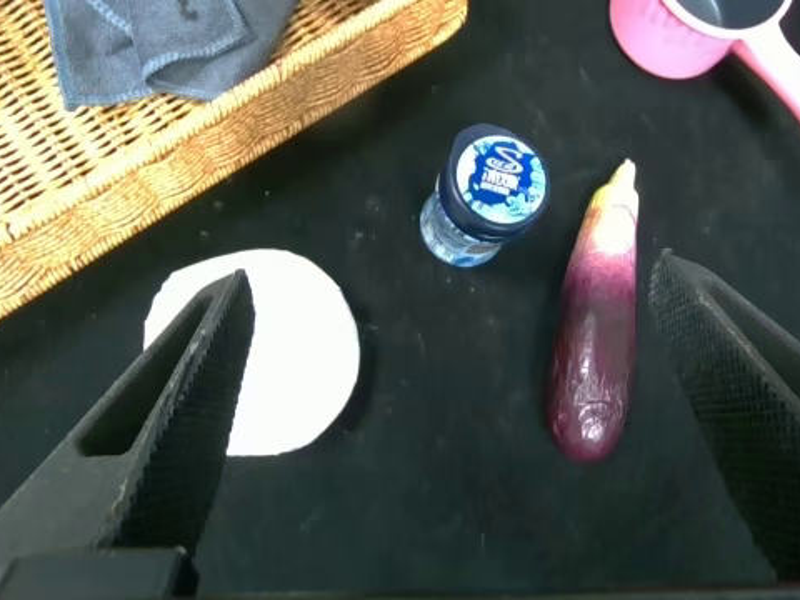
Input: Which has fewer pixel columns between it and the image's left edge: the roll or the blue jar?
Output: the roll
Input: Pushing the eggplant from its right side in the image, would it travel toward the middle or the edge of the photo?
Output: the middle
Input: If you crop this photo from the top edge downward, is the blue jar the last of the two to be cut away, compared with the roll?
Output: no
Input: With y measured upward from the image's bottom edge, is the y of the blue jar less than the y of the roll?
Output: no
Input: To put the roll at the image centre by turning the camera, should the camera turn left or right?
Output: left
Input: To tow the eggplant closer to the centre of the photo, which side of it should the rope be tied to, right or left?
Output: left
